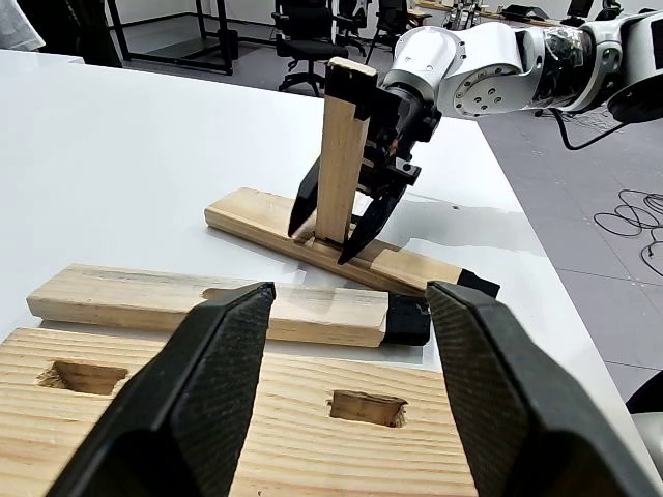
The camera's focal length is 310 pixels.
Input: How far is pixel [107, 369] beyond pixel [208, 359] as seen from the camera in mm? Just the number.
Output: 93
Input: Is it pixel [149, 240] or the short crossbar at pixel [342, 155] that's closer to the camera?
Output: short crossbar at pixel [342, 155]
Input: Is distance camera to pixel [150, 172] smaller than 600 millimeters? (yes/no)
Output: yes
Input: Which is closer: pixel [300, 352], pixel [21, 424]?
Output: pixel [21, 424]
